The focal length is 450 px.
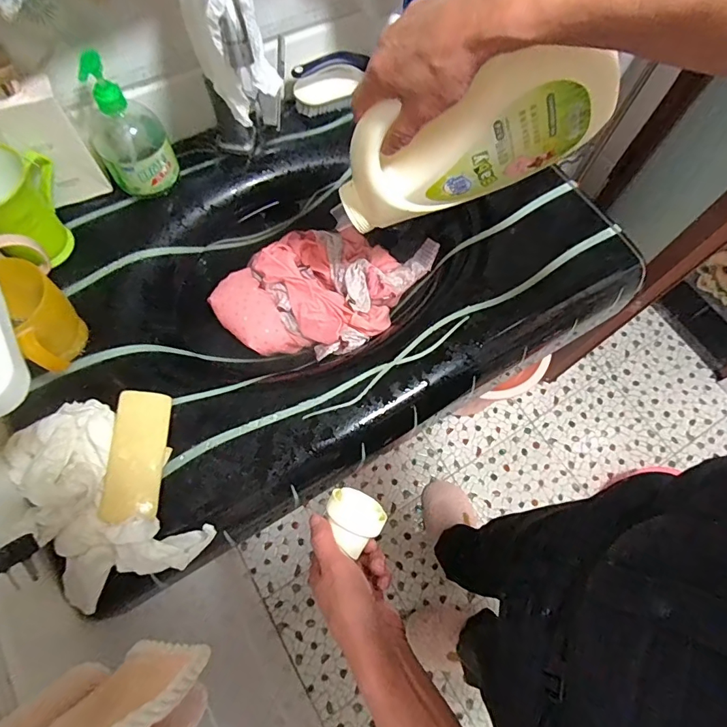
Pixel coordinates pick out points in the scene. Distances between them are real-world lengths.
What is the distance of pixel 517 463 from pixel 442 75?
3.774 ft

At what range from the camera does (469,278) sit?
1.949 feet

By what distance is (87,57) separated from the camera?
48.1 centimetres

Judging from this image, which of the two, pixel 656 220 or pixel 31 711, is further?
pixel 656 220

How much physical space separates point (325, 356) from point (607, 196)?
1.200 meters

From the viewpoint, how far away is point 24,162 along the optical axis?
1.640 ft

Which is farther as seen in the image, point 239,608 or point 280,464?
point 239,608

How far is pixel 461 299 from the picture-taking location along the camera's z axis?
22.95 inches

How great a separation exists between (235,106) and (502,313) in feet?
1.294

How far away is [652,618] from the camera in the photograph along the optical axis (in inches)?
10.88

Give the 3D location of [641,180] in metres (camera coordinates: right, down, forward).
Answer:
(0.775, -0.510, 1.241)

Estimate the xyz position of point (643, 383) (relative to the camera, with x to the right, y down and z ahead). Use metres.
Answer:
(0.869, 0.062, 1.380)

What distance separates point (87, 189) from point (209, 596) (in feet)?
3.054

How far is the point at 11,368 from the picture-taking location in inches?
10.89

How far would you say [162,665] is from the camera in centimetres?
32.9

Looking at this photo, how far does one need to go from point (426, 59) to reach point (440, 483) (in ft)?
3.606

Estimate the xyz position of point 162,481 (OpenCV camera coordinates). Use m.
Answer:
(-0.210, 0.124, 0.465)

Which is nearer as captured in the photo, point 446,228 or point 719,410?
point 446,228

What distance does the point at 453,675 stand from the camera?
105.2cm

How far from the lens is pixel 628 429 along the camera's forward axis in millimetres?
1330

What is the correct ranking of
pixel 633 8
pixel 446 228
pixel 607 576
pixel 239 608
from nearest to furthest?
pixel 633 8, pixel 607 576, pixel 446 228, pixel 239 608

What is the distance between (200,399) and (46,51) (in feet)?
1.361

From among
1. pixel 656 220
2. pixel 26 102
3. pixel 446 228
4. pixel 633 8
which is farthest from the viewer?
pixel 656 220
